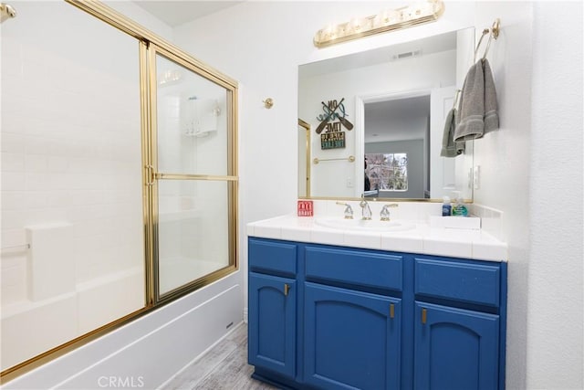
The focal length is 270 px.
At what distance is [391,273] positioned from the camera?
1.16 meters

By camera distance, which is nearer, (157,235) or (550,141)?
(550,141)

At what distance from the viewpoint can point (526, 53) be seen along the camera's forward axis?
0.83 meters

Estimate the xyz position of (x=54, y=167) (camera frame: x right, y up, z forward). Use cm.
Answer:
(-164, 19, 183)

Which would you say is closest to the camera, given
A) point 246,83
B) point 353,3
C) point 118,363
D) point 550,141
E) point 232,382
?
point 550,141

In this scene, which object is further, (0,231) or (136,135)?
(136,135)

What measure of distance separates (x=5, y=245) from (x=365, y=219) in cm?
219

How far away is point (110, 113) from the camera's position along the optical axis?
84.1 inches

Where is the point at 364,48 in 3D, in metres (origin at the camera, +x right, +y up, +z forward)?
(0.48, 0.97, 1.77)

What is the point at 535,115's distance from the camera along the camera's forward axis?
2.59 ft

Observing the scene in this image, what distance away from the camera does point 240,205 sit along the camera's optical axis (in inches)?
88.0

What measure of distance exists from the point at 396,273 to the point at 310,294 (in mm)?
434

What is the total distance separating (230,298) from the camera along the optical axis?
2076 mm

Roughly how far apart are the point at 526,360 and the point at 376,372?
23.2 inches

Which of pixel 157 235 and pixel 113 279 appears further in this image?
pixel 113 279

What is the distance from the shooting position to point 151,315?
1.45 m

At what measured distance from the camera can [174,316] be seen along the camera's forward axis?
159cm

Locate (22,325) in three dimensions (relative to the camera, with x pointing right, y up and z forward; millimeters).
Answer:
(-1602, -775, 1583)

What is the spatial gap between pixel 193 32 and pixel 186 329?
2.45 metres

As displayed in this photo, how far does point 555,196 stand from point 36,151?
8.67 ft

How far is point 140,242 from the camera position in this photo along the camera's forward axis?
2.25m

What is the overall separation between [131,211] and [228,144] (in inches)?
39.1

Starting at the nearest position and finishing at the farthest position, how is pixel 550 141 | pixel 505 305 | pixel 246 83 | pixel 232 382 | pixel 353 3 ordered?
pixel 550 141, pixel 505 305, pixel 232 382, pixel 353 3, pixel 246 83
